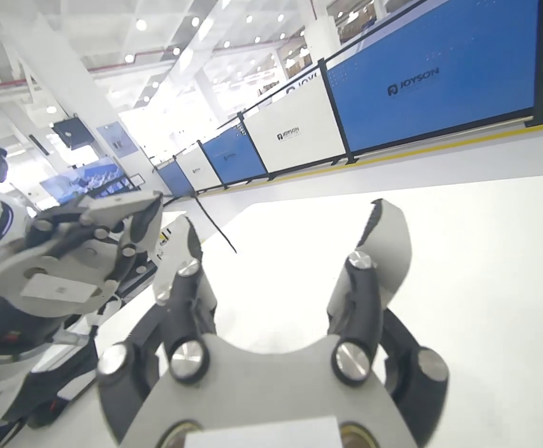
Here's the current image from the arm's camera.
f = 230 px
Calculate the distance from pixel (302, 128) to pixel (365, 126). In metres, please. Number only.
0.75
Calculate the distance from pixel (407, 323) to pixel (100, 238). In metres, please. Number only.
0.31
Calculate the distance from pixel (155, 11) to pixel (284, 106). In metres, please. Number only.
4.46
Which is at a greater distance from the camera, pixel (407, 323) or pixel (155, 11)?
pixel (155, 11)
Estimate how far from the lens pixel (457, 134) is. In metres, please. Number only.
1.77
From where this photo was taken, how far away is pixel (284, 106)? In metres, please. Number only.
2.53
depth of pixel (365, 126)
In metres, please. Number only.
2.15
